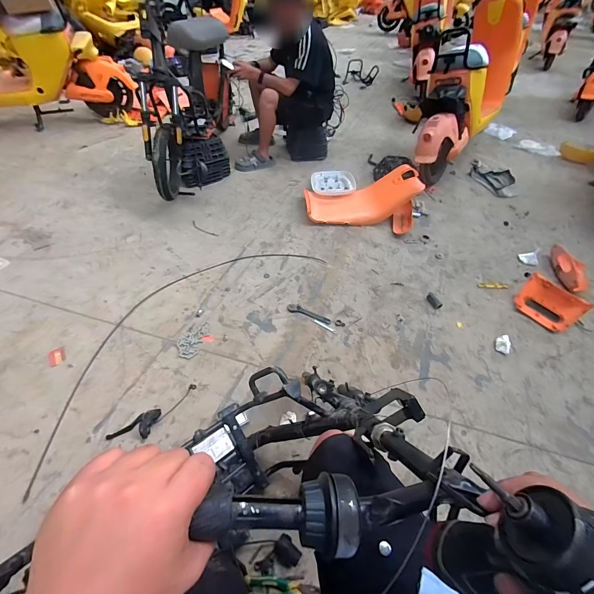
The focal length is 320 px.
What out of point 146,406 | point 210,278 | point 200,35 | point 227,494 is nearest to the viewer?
point 227,494

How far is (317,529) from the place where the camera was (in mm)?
228

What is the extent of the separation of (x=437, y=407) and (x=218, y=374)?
2.615ft

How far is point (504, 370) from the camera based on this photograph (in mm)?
1243

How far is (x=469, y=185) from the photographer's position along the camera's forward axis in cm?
206.8

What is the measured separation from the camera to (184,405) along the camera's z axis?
108.5cm

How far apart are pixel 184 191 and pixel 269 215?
52.2 cm

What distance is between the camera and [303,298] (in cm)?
142.8

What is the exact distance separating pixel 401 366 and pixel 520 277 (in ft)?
2.799

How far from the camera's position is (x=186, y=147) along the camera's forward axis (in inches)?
68.83

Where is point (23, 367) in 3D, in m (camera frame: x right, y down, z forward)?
(-0.978, 0.251, 1.135)

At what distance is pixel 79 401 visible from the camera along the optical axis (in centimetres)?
107.2

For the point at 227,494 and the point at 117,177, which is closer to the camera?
the point at 227,494

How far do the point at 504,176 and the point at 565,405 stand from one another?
1.580 meters

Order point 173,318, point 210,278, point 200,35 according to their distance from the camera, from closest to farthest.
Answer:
point 173,318
point 210,278
point 200,35

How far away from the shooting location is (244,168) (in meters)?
2.102

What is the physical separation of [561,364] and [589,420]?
23.0cm

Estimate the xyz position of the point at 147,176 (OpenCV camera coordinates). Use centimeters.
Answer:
(-95.3, -76.9, 202.5)

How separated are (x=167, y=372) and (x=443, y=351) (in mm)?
1074

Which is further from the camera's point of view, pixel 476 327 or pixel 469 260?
pixel 469 260

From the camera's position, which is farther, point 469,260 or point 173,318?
point 469,260

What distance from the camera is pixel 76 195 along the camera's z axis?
181.4 cm

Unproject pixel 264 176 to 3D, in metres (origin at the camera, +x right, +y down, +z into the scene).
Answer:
(-0.214, -0.786, 2.068)
